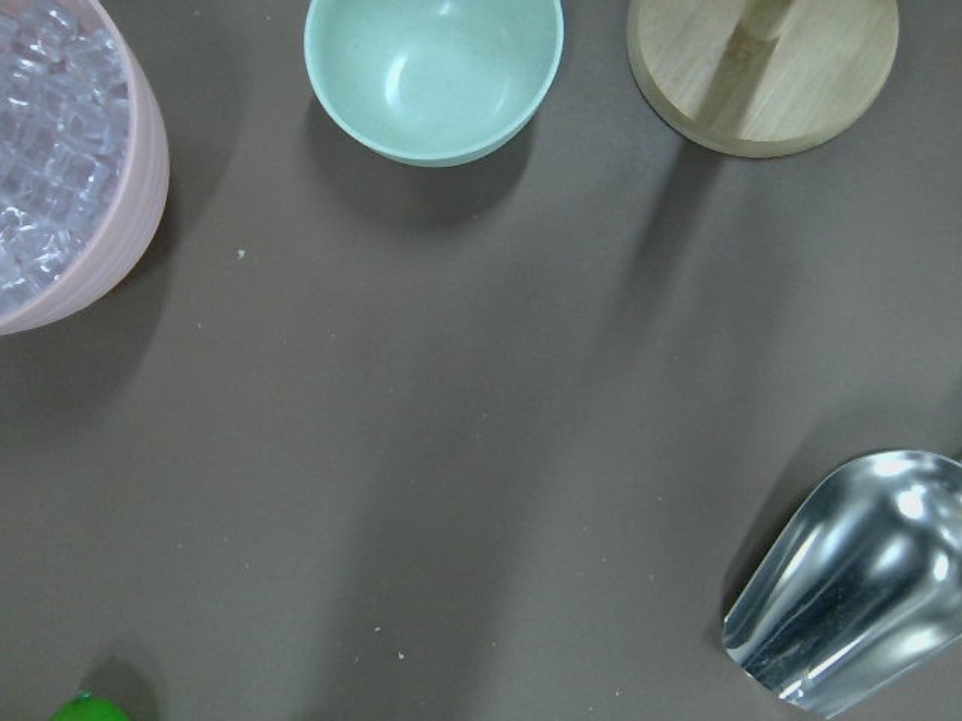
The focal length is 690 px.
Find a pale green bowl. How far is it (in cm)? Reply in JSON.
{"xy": [432, 81], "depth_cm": 40.7}
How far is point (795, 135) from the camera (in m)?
0.388
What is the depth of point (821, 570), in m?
0.352
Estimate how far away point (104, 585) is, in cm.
39.7
